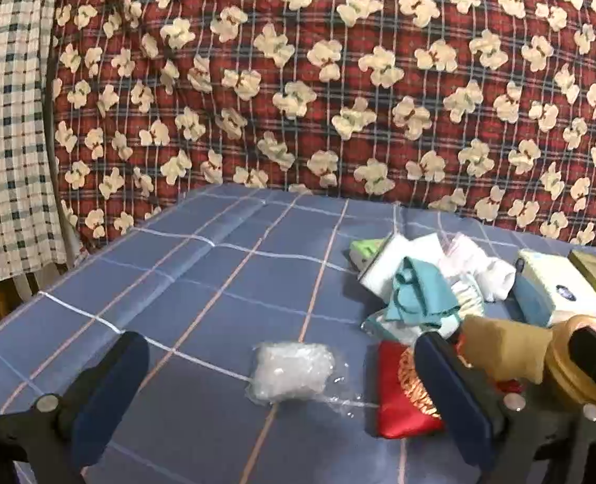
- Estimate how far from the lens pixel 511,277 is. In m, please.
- About 0.30 meters.
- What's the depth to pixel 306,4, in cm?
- It's 44 centimeters away.
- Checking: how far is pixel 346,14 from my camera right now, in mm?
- 440 millimeters from the camera.
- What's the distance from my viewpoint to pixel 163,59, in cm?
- It's roughly 54 centimeters from the lens.
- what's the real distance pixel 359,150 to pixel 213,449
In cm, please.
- Best guess: 52 centimeters.
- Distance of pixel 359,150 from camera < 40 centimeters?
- No
